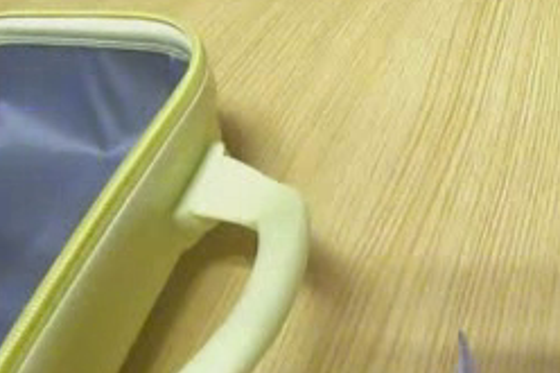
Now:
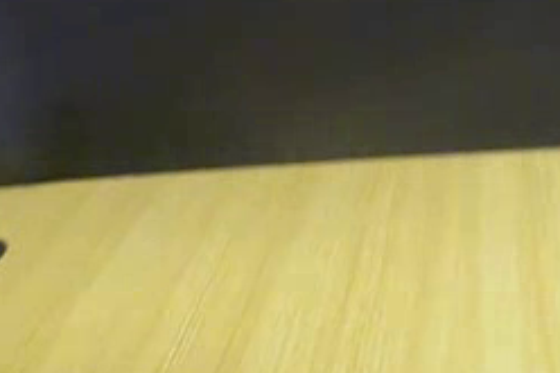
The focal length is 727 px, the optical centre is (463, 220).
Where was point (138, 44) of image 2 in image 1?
out of view
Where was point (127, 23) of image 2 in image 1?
out of view
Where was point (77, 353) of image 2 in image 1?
hidden
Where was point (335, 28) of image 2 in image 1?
out of view
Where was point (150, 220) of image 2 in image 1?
out of view
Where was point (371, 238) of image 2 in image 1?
out of view
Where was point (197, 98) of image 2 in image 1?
out of view
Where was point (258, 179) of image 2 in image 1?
out of view
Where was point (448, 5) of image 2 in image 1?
out of view
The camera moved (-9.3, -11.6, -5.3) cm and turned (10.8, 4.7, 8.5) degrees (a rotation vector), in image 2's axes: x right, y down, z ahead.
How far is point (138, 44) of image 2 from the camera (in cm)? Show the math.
Match in image 1: out of view, so can't triangulate
Depth ≈ 56.2 cm
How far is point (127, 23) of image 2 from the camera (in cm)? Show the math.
Match in image 1: out of view, so can't triangulate
Depth ≈ 54.6 cm
